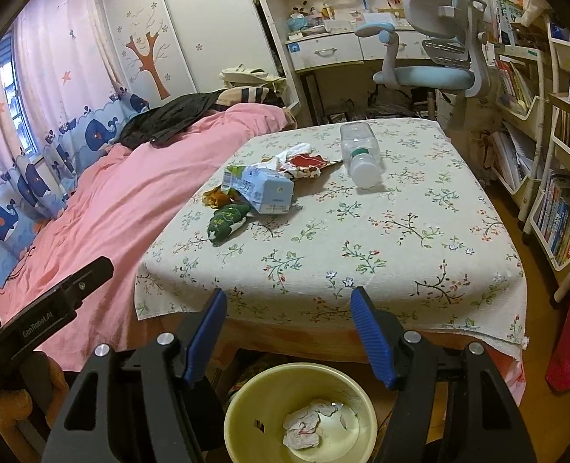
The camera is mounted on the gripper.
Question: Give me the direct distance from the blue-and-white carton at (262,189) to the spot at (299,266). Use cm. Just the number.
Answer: 9.9

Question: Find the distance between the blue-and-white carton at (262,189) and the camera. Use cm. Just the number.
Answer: 26.3

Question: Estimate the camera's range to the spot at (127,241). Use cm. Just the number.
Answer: 32.9

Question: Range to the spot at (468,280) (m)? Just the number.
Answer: 0.152

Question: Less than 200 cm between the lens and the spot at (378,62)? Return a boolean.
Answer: true

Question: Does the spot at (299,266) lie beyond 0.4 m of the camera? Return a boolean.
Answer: false

